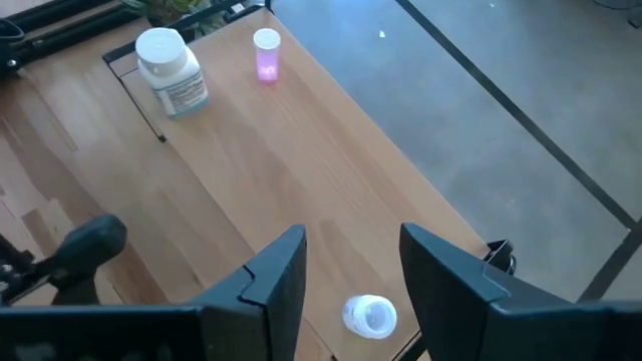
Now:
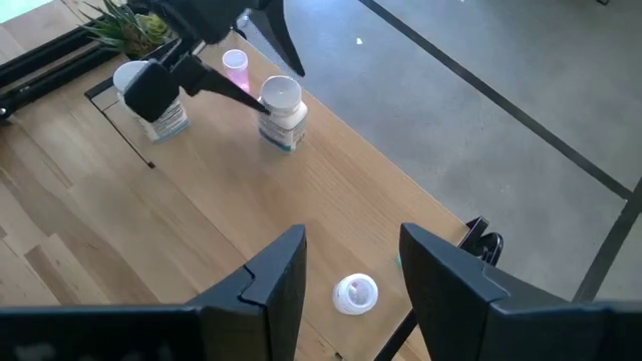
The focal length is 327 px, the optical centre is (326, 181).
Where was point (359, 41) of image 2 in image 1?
[382, 34]
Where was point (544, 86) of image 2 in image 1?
[563, 103]
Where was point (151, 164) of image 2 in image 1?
[162, 138]
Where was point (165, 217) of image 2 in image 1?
[170, 194]
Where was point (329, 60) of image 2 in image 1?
[349, 50]
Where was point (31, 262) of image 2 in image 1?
[28, 225]
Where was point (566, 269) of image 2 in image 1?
[560, 289]
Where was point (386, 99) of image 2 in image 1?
[402, 97]
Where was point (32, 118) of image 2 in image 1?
[43, 75]
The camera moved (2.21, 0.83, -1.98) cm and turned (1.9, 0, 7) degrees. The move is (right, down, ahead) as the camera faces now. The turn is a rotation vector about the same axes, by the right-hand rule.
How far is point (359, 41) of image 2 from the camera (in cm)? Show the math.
In image 1: (382, 34)
Lens distortion: small
With the camera's turn undone = (382, 34) rotated by (-1.9, 0, -7) degrees = (364, 41)
Parallax in x = 364 - 359 = 5 px, too small to triangulate
Depth ≈ 183.6 cm
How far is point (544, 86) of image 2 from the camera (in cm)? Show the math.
In image 1: (563, 103)
Lens distortion: small
With the camera's turn undone = (563, 103) rotated by (-1.9, 0, -7) degrees = (550, 86)
Parallax in x = 550 - 544 = 6 px, too small to triangulate
Depth ≈ 184.4 cm
